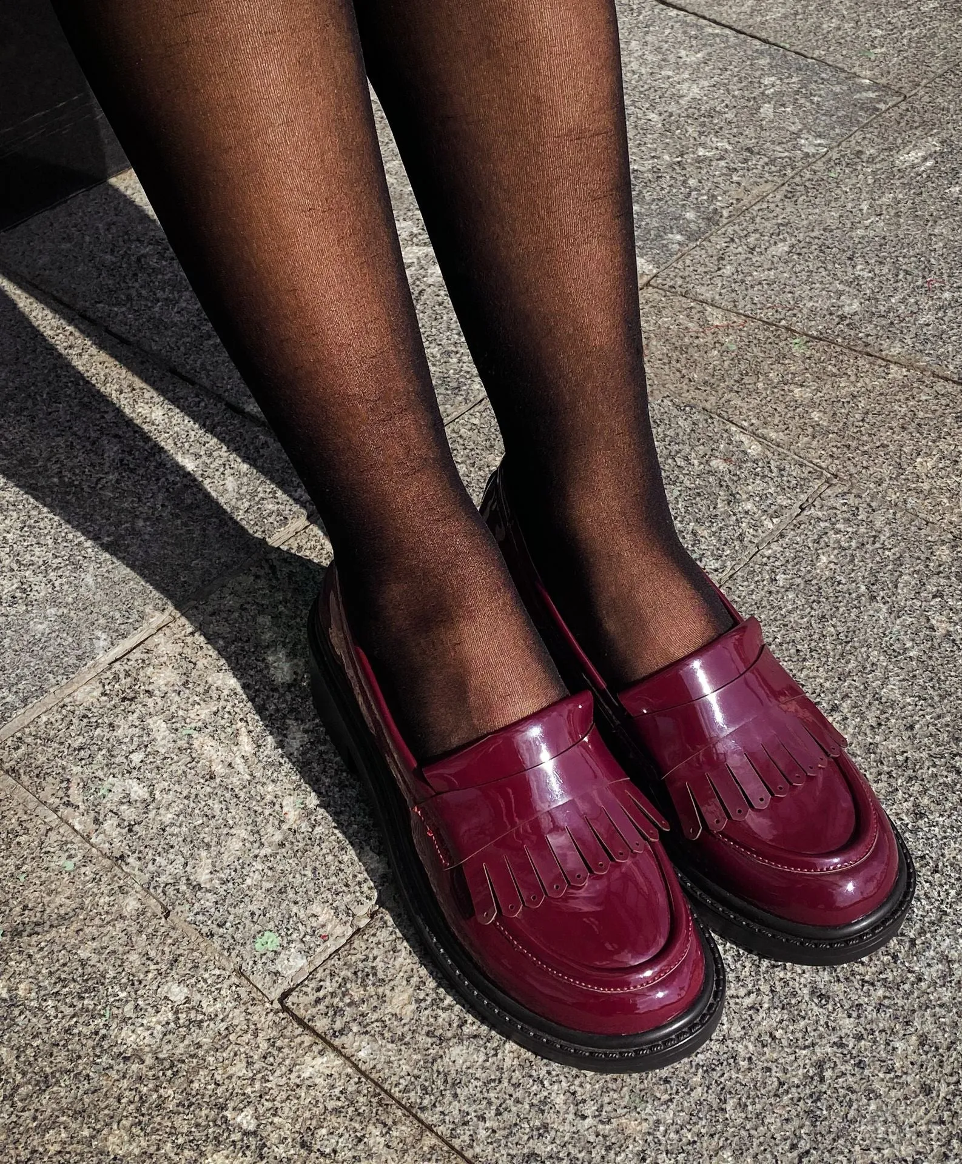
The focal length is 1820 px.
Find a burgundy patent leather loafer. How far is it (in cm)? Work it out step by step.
Position in the image: (741, 787)
Edge pixels: (486, 494), (881, 944)
Size in pixels = sqrt((881 - 486)**2 + (944 - 494)**2) = 599 px
Real size ~ 23.5 cm
Depth = focal length * real size / size in pixels = 1820 * 23.5 / 599 = 71.4 cm
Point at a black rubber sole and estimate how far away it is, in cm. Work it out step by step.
Position in the image: (444, 938)
Edge pixels: (307, 627), (643, 1067)
Size in pixels = sqrt((643 - 307)**2 + (1067 - 627)**2) = 554 px
Real size ~ 21.5 cm
Depth = focal length * real size / size in pixels = 1820 * 21.5 / 554 = 70.6 cm
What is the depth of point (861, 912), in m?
0.705
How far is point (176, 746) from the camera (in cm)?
80.8
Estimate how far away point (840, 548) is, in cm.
88.8
